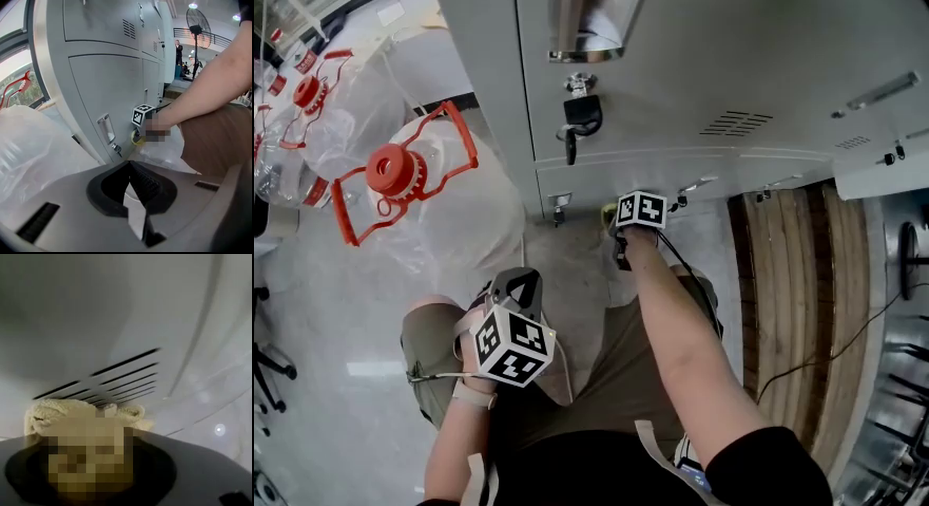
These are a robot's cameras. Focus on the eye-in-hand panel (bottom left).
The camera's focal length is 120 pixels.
Tell me which of the spot at <15, 453> and the spot at <153, 446> is more distant from the lens.
a) the spot at <153, 446>
b) the spot at <15, 453>
Answer: a)
What's the as-the-crow-flies distance from the spot at <167, 461> to the spot at <152, 449>?
Answer: 1.1 centimetres
Q: distance between the spot at <181, 457> and the spot at <153, 446>?
Answer: 1.7 centimetres
Checking: how far is the spot at <167, 461> from my camera right now?
a) 4.1 centimetres
b) 5.8 centimetres
Answer: b)
distance camera the spot at <181, 457>
a) 2.8 centimetres
b) 5.7 centimetres
Answer: b)
In this picture, how far from the camera is the spot at <152, 449>?
a) 3.0 centimetres
b) 14.6 centimetres
c) 6.6 centimetres
d) 1.4 centimetres
Answer: c)
depth of the spot at <181, 454>
a) 33.8 centimetres
b) 10.6 centimetres
c) 5.9 centimetres
d) 18.9 centimetres
Answer: c)
